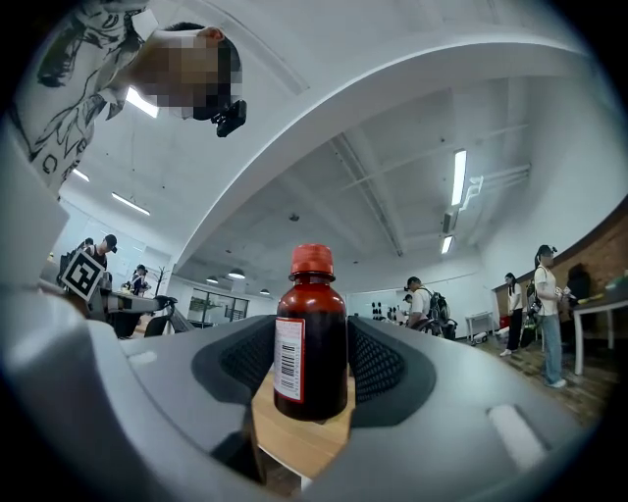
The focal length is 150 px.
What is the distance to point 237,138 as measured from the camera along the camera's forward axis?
198.3 centimetres

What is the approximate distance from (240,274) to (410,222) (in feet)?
17.220

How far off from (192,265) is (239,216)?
195.69 inches

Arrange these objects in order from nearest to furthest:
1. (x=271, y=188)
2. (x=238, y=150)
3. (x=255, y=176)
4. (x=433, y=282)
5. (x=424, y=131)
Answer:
1. (x=255, y=176)
2. (x=424, y=131)
3. (x=238, y=150)
4. (x=271, y=188)
5. (x=433, y=282)

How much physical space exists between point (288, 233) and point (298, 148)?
12.328 feet

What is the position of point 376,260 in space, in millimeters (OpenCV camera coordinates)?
(2570, 590, 5848)

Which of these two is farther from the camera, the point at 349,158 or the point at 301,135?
the point at 349,158

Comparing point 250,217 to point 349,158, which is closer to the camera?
point 349,158

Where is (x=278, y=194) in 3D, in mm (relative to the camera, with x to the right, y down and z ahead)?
(-791, -1132, 3104)

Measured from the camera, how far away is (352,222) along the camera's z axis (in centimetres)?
389.5

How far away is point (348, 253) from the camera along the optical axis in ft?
18.910

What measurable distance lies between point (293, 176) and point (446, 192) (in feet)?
10.742

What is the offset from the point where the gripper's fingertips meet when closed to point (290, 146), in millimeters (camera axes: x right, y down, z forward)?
(-145, -705, 750)

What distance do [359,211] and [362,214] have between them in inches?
5.82

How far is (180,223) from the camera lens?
4.126m

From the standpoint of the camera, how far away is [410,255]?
515.2 centimetres

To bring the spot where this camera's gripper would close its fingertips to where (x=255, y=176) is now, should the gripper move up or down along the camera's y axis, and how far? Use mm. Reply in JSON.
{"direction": "up", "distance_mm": 610}

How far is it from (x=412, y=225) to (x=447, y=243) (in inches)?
46.59

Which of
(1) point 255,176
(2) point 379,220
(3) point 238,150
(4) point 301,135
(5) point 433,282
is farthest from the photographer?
(5) point 433,282

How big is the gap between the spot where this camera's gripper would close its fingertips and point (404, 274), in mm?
6172

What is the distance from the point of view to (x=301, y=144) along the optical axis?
843mm

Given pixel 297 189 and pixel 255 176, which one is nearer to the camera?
pixel 255 176

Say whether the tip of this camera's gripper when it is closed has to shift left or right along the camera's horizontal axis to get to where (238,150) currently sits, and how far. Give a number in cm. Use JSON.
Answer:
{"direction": "left", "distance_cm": 132.1}

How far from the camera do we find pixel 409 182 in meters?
2.460

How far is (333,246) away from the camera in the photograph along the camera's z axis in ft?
17.207

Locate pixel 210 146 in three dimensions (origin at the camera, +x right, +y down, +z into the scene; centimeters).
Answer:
(-188.0, -180.7, 205.4)

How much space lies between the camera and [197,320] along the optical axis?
5.901 metres
